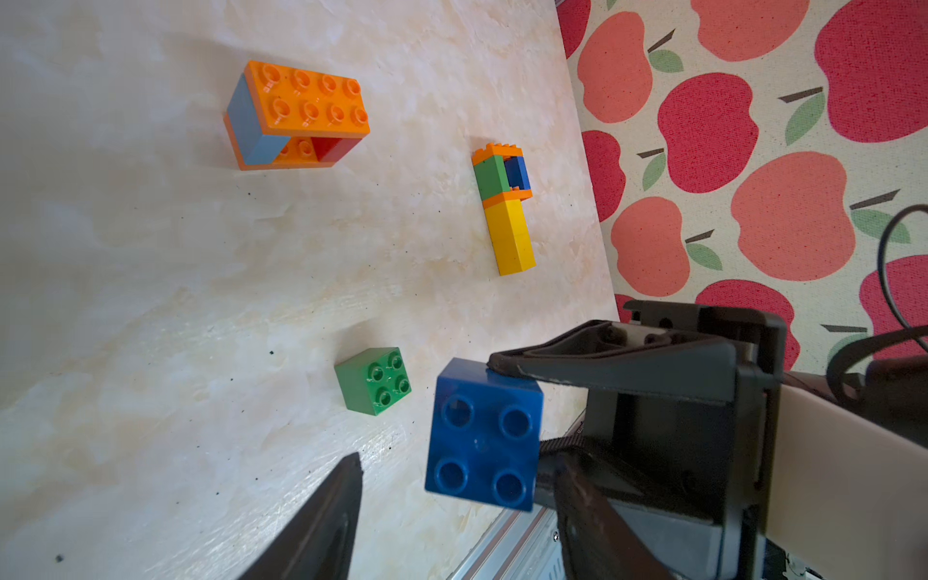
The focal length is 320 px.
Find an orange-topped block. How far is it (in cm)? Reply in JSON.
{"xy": [296, 112], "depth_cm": 17.8}
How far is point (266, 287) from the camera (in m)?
0.21
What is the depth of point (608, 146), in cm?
68.0
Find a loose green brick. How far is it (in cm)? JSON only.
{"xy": [374, 380], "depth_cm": 20.7}
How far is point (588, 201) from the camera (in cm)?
62.5
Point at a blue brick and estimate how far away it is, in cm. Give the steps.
Position in the image: (485, 436)
Edge pixels: (432, 427), (539, 440)
Size in pixels = sqrt((539 - 432)^2 + (440 - 427)^2) = 108 px
Physical size: about 3.0 cm
Depth = focal length * physical size / size in pixels = 320 * 3.0 / 108 = 8.9 cm
